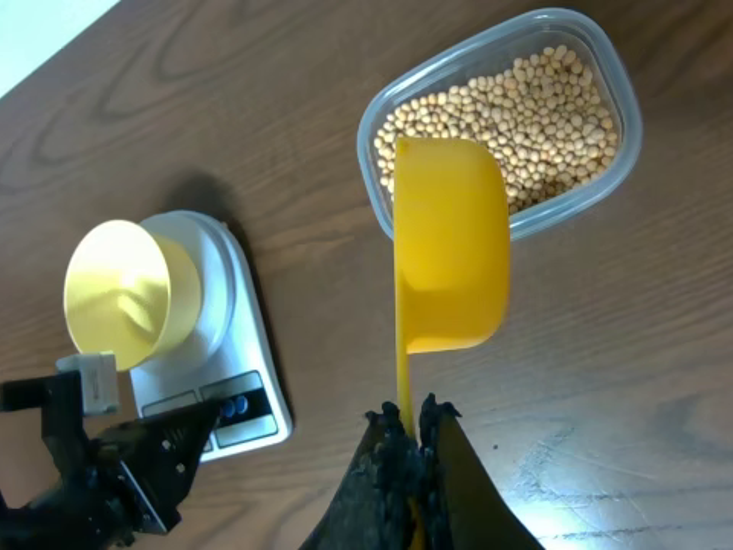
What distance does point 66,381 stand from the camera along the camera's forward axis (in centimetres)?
33.6

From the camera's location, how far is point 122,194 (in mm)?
524

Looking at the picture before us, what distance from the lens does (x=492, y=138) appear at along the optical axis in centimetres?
30.7

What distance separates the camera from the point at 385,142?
318 millimetres

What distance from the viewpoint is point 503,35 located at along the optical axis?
0.282 m

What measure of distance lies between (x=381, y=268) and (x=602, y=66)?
8.07 inches

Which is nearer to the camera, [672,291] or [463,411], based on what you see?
[672,291]

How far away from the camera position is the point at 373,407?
387 millimetres

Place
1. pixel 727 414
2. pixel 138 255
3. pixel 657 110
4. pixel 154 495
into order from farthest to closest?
1. pixel 138 255
2. pixel 154 495
3. pixel 657 110
4. pixel 727 414

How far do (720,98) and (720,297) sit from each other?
0.123 meters

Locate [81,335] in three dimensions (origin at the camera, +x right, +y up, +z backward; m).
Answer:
(-0.233, -0.049, -0.421)

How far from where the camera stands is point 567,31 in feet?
0.890

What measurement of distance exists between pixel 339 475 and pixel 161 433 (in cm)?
13.9

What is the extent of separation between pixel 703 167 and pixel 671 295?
0.082 meters

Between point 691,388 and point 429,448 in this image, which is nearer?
point 429,448

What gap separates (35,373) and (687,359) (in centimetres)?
63.4

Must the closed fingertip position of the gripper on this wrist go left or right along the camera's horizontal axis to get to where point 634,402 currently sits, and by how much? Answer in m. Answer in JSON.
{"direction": "right", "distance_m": 0.165}

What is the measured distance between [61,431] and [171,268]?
0.423ft

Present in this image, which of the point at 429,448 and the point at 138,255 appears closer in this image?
the point at 429,448

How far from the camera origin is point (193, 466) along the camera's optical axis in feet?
1.257

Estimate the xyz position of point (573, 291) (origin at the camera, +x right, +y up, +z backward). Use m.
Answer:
(0.139, -0.011, -0.325)

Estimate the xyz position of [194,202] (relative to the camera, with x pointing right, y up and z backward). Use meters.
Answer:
(-0.161, 0.069, -0.479)

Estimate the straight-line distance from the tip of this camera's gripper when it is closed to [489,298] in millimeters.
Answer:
37

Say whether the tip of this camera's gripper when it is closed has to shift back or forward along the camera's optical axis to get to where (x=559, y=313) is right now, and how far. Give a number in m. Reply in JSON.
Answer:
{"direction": "forward", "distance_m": 0.233}

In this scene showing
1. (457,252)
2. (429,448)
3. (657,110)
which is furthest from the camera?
(657,110)

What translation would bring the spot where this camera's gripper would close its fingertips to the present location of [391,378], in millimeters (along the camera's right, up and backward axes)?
(14, -45, -286)

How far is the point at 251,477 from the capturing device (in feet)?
1.431
